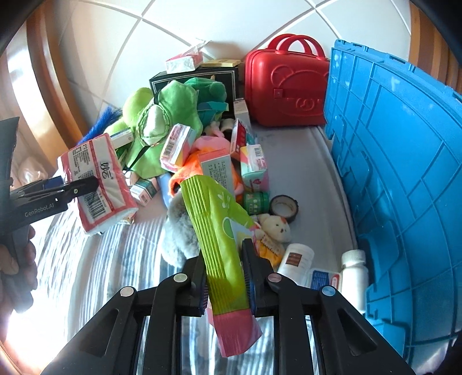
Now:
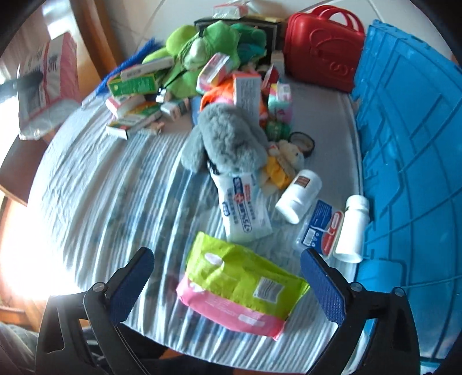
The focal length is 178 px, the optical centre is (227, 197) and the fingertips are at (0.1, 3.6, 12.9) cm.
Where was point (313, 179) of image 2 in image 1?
[304, 253]
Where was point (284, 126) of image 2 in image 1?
[262, 196]
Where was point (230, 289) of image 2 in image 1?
out of view
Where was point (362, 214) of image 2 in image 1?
[360, 270]
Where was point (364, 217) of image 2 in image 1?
[363, 273]
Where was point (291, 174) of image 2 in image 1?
[280, 251]
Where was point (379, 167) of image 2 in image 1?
[373, 225]
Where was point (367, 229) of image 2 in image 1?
[368, 291]
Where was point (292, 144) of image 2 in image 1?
[275, 216]
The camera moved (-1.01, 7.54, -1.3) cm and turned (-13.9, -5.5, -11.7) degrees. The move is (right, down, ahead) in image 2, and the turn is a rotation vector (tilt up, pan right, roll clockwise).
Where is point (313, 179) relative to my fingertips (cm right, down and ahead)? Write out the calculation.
Same point in image 1: (304, 253)
Lens distortion: too large to triangulate
Depth ≈ 24.8 cm
Right of the camera ≈ 13.0 cm
Down from the camera ≈ -2.7 cm
Offset = (right, down, depth) - fingertips = (13.0, -2.7, 24.8) - (0.1, 3.6, 12.9) = (12.9, -6.3, 11.9) cm
Between the fingers? no
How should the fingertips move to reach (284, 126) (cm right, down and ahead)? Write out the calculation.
Same point in image 1: (262, 196)
Lens distortion: too large to triangulate
Depth ≈ 30.6 cm
Right of the camera ≈ 10.7 cm
Down from the camera ≈ -13.3 cm
Offset = (right, down, depth) - fingertips = (10.7, -13.3, 30.6) - (0.1, 3.6, 12.9) = (10.6, -16.9, 17.7) cm
Between the fingers? no
